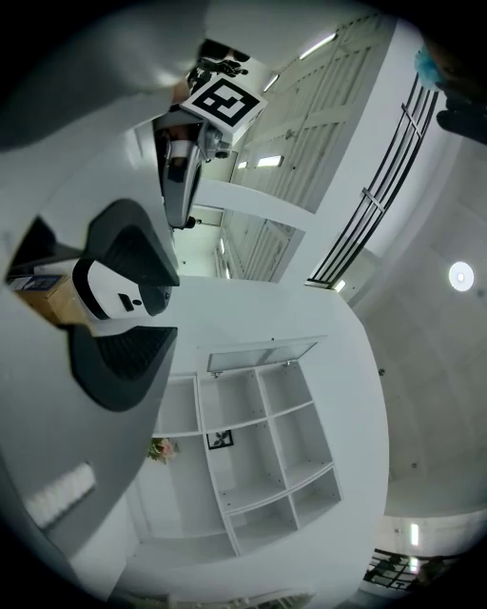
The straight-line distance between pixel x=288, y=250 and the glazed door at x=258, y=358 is 150.9 cm.
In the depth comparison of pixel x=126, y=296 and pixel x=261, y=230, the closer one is pixel x=126, y=296.
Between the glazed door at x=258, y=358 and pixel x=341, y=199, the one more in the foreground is the glazed door at x=258, y=358.
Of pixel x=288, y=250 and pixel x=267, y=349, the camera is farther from pixel x=288, y=250.
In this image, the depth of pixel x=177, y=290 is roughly 131.3 cm.
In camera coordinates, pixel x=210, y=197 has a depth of 101.6 cm.
